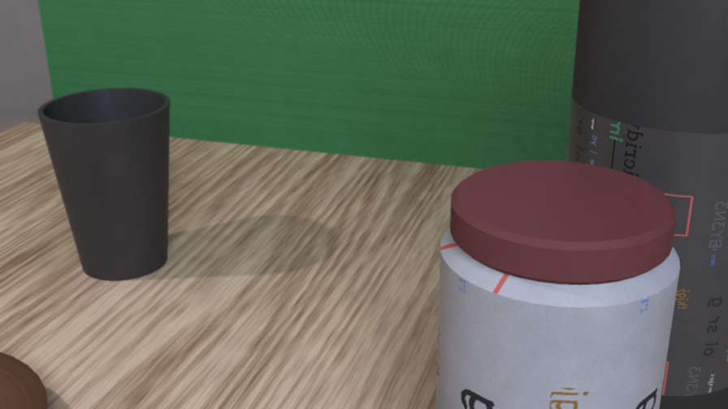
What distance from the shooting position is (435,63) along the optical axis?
2.523 ft

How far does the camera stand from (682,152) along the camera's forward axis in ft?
1.067

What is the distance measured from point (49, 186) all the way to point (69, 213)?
175 mm

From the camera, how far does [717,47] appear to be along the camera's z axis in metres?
0.308

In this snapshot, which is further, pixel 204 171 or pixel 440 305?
pixel 204 171

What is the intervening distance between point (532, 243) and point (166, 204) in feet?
1.095

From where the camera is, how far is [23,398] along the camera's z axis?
413 mm

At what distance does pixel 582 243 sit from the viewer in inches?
10.60

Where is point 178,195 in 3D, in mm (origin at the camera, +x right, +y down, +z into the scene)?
(-143, -7, 677)

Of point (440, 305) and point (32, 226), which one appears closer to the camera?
point (440, 305)

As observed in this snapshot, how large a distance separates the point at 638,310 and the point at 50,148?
37.0cm

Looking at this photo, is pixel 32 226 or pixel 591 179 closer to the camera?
pixel 591 179

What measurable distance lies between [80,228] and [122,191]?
0.041m

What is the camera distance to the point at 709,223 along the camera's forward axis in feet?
1.098

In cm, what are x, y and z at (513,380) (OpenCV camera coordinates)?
(4.9, 5.8, 28.9)

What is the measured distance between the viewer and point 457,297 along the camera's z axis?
297 millimetres

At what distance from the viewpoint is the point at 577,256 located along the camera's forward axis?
269mm
